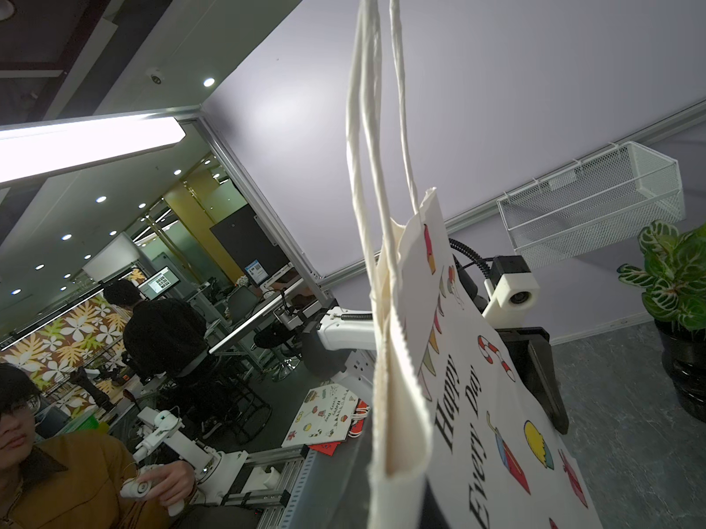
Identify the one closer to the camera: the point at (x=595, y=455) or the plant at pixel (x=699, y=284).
The plant at pixel (x=699, y=284).
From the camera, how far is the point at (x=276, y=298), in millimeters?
1012 mm.
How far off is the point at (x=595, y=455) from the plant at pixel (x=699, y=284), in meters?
0.336 m.
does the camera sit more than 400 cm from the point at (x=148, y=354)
Nope.
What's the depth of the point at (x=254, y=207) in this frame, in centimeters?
86.0 cm.
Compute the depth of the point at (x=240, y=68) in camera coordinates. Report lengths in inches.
27.5 in.
